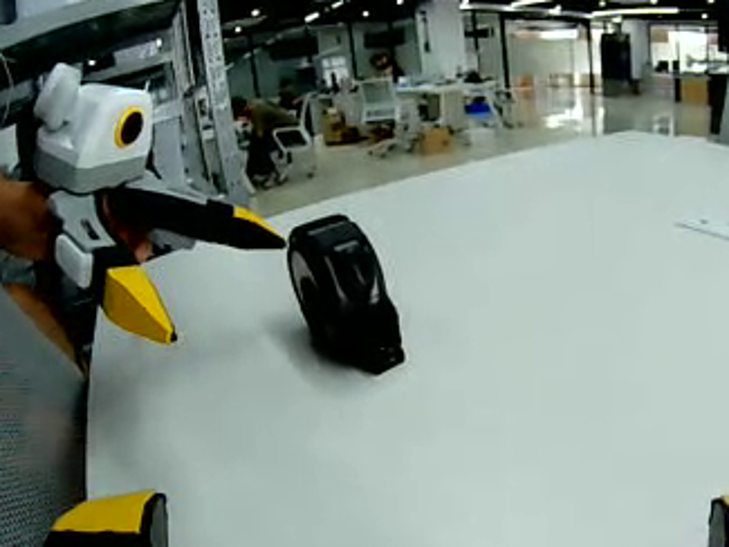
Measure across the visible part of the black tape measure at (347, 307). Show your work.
Physical span ≈ 10.4 cm
Endpoints: (316, 220), (371, 371)
Span in pixels = sqrt((371 - 316)^2 + (371 - 220)^2) = 161 px
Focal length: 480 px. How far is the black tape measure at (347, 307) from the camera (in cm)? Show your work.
Depth = focal length * physical span / span in pixels = 480 * 10.4 / 161 = 31.0 cm
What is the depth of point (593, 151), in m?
0.857
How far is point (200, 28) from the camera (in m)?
0.855
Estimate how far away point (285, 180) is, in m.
4.167
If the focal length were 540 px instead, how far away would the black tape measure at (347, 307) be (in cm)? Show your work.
Depth = focal length * physical span / span in pixels = 540 * 10.4 / 161 = 34.9 cm
